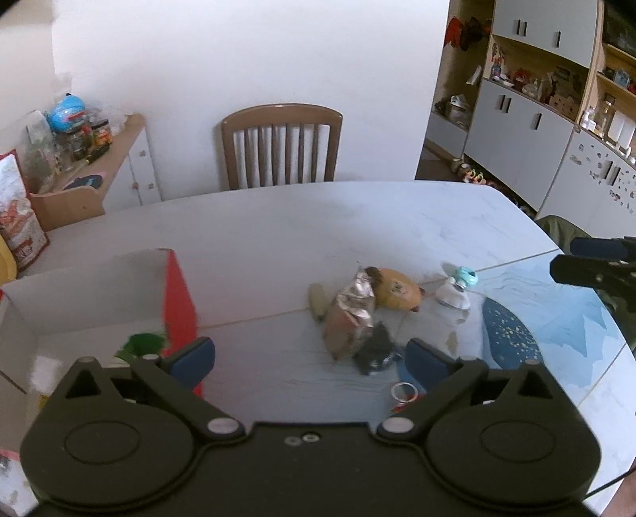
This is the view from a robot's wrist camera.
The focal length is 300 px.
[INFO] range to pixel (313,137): 1066 millimetres
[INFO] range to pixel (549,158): 1509 millimetres
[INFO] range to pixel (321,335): 351 millimetres
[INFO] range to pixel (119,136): 758 millimetres
